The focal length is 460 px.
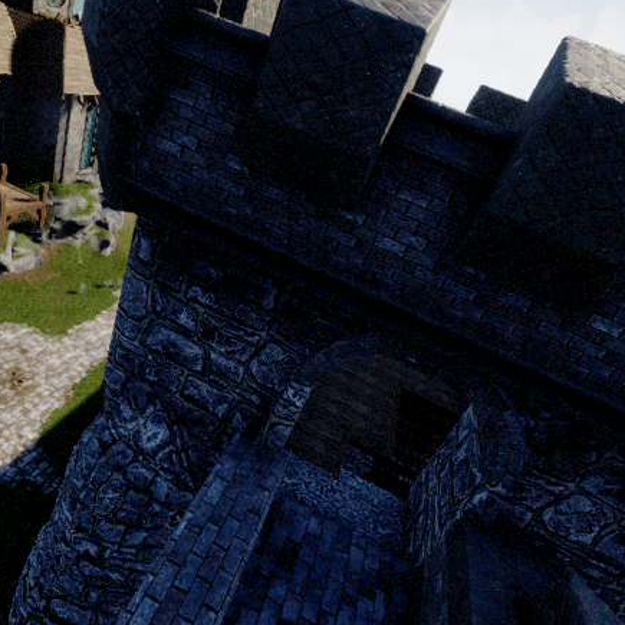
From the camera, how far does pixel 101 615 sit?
9237mm

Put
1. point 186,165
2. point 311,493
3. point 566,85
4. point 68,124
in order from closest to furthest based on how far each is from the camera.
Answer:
1. point 566,85
2. point 186,165
3. point 311,493
4. point 68,124

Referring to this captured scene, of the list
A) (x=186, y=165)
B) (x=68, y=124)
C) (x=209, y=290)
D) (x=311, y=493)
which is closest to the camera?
(x=186, y=165)

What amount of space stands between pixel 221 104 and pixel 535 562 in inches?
293

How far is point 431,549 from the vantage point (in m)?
7.57

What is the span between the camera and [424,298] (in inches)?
220

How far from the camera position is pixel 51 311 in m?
24.1

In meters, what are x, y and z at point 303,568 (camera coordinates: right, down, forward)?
(-0.17, 3.94, 7.18)

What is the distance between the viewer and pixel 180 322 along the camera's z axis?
7134 millimetres

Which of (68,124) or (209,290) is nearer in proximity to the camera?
(209,290)

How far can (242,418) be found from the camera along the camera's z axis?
7.59m

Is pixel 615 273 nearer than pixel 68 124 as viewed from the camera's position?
Yes

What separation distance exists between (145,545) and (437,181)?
8187mm

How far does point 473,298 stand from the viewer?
545 cm

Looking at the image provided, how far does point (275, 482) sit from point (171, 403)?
2.28 metres

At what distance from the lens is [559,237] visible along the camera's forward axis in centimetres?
452

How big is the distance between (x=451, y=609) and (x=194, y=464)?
14.9ft

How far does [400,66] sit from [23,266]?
90.6 ft

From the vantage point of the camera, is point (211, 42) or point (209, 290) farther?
point (209, 290)

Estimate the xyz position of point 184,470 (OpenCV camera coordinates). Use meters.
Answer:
(-2.35, 2.86, 8.21)

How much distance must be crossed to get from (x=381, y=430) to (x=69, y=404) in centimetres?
1496

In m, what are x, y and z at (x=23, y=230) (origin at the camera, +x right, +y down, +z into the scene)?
(-17.45, -4.94, 26.11)

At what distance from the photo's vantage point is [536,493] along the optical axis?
682cm
